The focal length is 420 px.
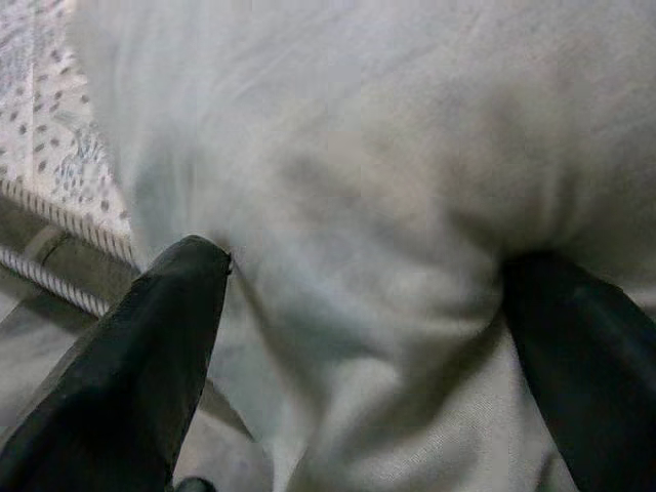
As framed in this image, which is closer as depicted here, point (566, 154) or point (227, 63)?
point (566, 154)

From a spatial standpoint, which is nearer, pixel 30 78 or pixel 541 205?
pixel 541 205

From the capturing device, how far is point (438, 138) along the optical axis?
0.073m

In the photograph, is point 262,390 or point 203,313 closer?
point 203,313

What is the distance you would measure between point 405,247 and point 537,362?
3.6 cm

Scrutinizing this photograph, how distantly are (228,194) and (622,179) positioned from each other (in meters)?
0.076

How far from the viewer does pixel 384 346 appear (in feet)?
0.263

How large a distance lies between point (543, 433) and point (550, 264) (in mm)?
34

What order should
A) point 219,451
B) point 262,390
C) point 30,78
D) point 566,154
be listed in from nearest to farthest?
1. point 566,154
2. point 262,390
3. point 30,78
4. point 219,451

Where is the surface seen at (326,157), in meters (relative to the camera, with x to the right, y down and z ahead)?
(0.000, -0.017, 0.082)

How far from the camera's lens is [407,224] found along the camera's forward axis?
0.076m

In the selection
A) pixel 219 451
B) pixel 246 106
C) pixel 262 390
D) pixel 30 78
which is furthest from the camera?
pixel 219 451

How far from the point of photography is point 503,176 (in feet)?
0.230

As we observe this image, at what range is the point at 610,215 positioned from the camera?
7.6 cm

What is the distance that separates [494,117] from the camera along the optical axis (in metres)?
0.070

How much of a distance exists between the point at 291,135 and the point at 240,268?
0.109 ft

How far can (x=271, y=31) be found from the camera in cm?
9.5

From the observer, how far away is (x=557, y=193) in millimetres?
71

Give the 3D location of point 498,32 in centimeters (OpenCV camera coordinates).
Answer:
(2.8, -3.5, 6.9)

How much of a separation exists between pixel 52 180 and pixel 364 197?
28.8 cm

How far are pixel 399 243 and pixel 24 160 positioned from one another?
323mm

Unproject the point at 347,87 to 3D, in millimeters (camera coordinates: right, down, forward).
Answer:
(4, -30, 81)

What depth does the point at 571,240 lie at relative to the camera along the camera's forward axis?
81 mm
